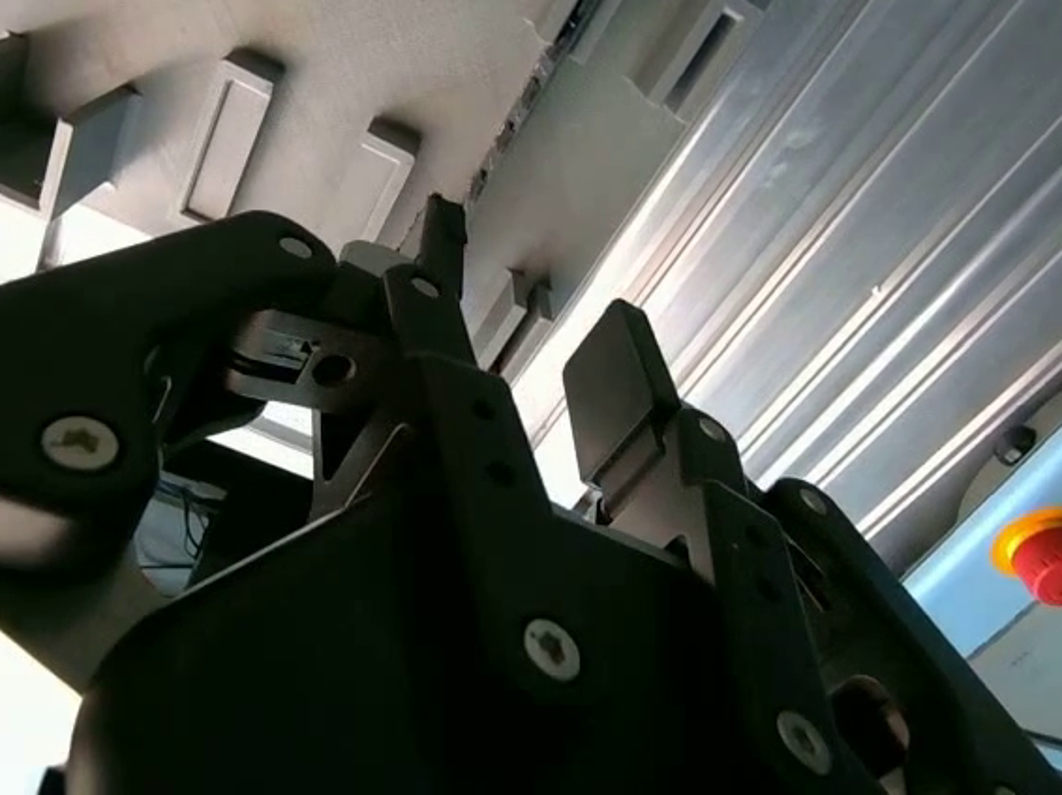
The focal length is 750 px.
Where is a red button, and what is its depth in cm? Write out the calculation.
Pixel: (1044, 559)
Edge pixels: (1043, 531), (1043, 602)
Apparent size = 602 − 531 = 71 px
True size ≈ 2.6 cm
Depth = focal length × true size / apparent size = 750 × 2.6 / 71 = 27.5 cm
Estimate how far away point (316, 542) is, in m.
0.073
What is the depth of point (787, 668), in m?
0.076
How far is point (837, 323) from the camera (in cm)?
28.0
